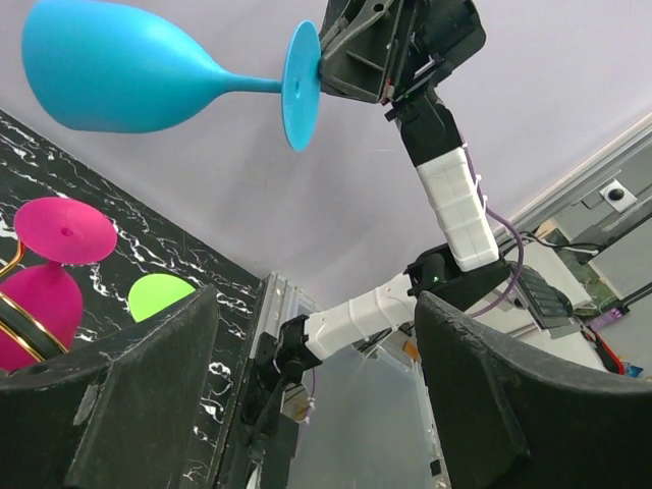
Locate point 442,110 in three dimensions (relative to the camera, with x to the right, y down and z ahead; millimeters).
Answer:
(131, -145, 422)

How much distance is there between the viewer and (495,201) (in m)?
0.825

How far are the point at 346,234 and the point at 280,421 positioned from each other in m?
0.407

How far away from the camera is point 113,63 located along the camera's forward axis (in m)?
0.227

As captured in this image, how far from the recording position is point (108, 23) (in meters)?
0.230

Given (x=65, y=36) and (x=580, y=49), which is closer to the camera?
(x=65, y=36)

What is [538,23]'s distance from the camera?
639mm

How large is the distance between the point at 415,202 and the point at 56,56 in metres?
0.706

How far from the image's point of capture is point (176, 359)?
106 mm

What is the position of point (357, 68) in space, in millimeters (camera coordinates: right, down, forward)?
(29, -136, 302)

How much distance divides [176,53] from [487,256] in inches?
17.26

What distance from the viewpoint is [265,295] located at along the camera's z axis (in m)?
0.886

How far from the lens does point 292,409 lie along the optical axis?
0.718 m

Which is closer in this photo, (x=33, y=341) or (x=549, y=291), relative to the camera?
(x=33, y=341)

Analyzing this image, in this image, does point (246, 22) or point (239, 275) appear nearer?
point (246, 22)

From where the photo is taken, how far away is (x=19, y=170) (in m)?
0.667

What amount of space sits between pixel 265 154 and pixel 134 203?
28.3 centimetres
